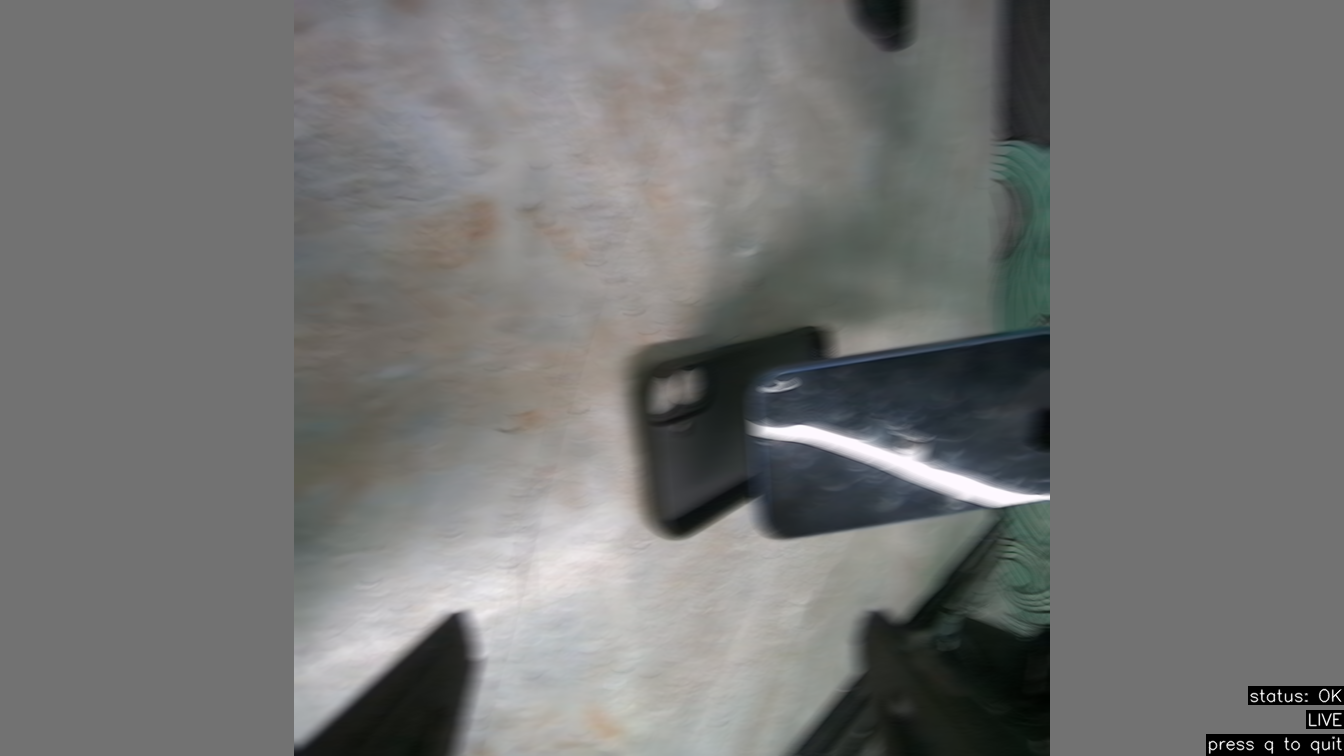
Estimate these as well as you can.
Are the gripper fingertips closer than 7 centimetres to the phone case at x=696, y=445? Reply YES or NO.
NO
